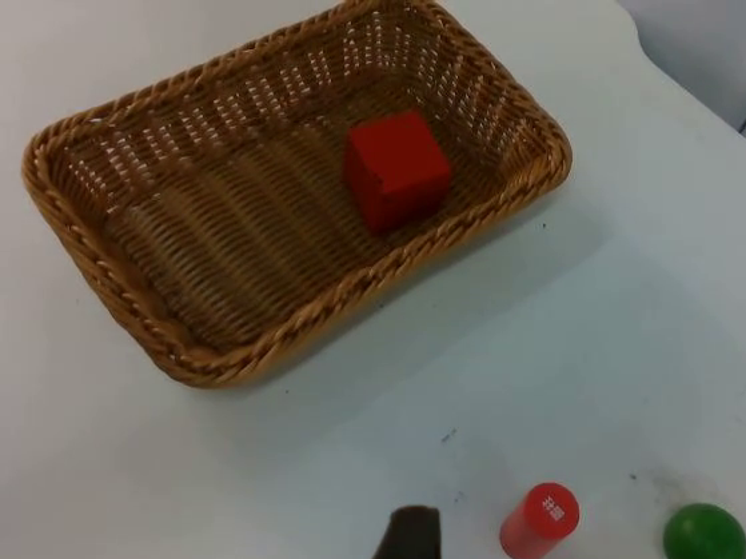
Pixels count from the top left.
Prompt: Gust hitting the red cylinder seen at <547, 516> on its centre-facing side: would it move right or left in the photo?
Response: right

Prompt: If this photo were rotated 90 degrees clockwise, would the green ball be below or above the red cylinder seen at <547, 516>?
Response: below

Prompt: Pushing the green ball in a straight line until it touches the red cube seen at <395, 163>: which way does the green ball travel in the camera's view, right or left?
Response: left

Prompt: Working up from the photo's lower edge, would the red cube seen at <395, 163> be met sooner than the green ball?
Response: no

